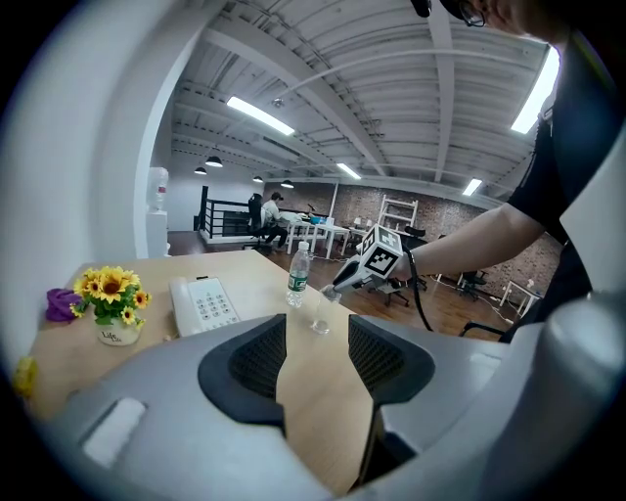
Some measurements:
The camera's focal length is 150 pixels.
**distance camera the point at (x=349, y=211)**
~5.33 m

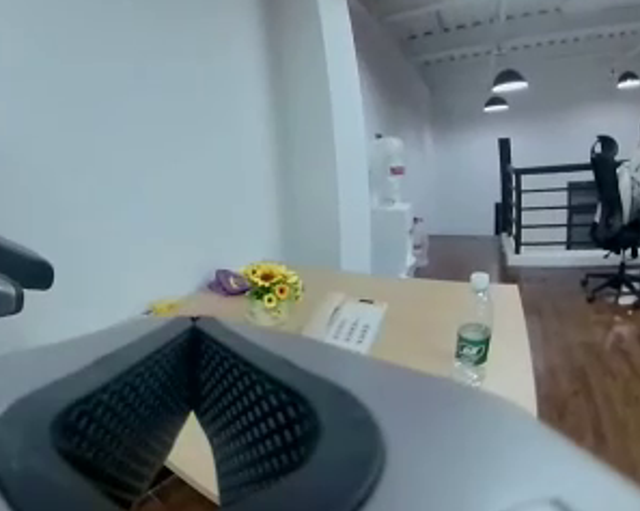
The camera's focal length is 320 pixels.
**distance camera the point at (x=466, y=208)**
~6.31 m

